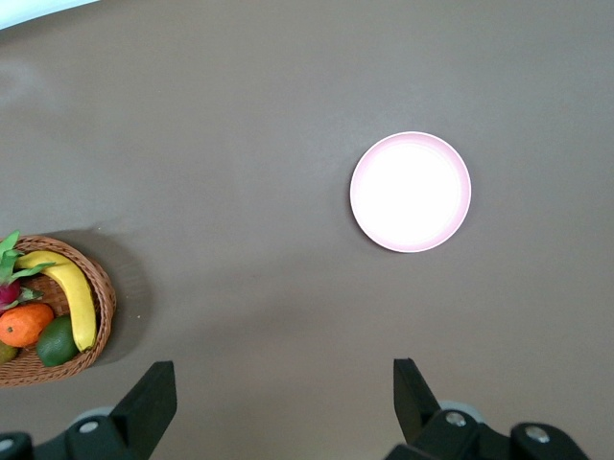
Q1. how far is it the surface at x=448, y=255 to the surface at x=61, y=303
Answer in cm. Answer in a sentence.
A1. A string stretched from the surface at x=448, y=255 to the surface at x=61, y=303 would measure 68 cm.

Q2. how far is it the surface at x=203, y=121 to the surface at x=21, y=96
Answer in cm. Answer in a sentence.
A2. A string stretched from the surface at x=203, y=121 to the surface at x=21, y=96 would measure 32 cm.

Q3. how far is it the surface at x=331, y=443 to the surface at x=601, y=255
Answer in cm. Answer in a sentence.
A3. A string stretched from the surface at x=331, y=443 to the surface at x=601, y=255 would measure 57 cm.

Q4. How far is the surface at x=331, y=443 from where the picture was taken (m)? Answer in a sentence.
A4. The depth of the surface at x=331, y=443 is 0.67 m.

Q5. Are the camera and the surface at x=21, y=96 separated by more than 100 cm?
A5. nope

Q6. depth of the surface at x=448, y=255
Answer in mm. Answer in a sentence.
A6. Looking through the camera, the surface at x=448, y=255 is about 631 mm away.

